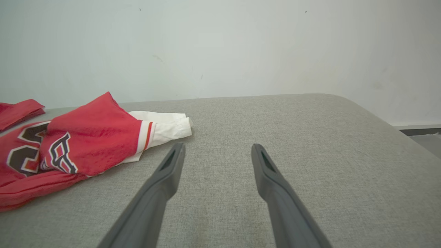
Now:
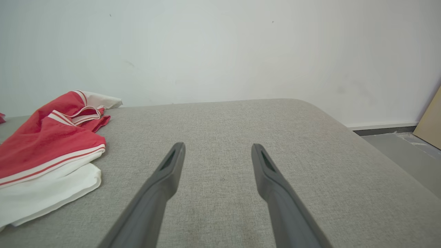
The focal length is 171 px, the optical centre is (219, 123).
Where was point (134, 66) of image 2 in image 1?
[162, 60]
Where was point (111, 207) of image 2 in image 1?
hidden
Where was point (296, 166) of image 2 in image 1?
[343, 167]
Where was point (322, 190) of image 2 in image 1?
[376, 194]
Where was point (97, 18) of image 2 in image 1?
[128, 13]
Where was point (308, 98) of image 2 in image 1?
[341, 94]
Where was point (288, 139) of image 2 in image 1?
[331, 137]
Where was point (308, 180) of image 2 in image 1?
[359, 183]
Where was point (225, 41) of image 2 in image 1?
[254, 34]
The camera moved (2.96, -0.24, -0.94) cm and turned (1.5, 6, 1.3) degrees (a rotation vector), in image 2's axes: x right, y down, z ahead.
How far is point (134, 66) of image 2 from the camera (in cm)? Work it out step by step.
In image 1: (162, 60)
Lens distortion: small
With the camera's turn undone = (162, 60) rotated by (-1.5, -6, -1.3) degrees = (141, 64)
Parallax in x = 141 − 134 = 7 px, too small to triangulate
Depth by eye ≈ 64.0 cm
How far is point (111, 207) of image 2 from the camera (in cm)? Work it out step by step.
In image 1: hidden, so can't triangulate
Depth by eye ≈ 18.8 cm
